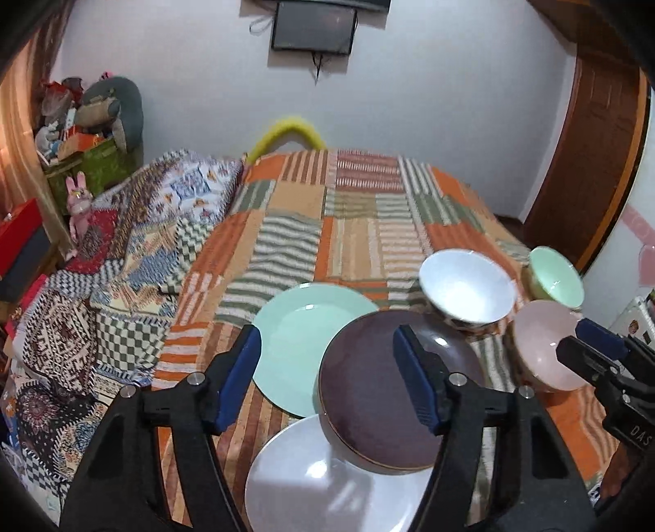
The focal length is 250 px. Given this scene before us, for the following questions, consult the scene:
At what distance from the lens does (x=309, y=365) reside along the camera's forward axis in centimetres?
28.0

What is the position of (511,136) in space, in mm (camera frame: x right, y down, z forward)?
(1361, -957, 1312)

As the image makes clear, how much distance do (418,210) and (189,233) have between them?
0.50 m

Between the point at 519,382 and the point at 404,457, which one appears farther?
the point at 519,382

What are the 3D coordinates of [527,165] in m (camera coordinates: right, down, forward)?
(1.675, -0.836, 1.494)

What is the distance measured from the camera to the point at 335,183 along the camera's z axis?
1.974ft

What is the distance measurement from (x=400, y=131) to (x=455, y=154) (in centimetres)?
45.0

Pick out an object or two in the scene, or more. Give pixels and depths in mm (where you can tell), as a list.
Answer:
- mint green bowl [557, 278]
- mint green plate [299, 336]: 308 mm
- white plate [311, 487]
- dark purple plate [369, 393]: 232 mm
- white bowl [467, 291]: 339 mm
- pink bowl [545, 352]

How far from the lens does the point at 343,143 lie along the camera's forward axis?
4.291 feet

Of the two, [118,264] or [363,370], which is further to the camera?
[118,264]

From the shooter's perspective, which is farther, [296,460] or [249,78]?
[249,78]

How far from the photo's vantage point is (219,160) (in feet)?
1.97

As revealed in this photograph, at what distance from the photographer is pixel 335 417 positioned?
202 millimetres

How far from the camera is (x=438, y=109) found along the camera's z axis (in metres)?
1.20

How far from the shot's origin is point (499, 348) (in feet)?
0.88

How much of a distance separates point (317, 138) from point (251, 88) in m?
0.46

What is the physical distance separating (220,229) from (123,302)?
0.804ft

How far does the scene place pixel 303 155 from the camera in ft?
2.17
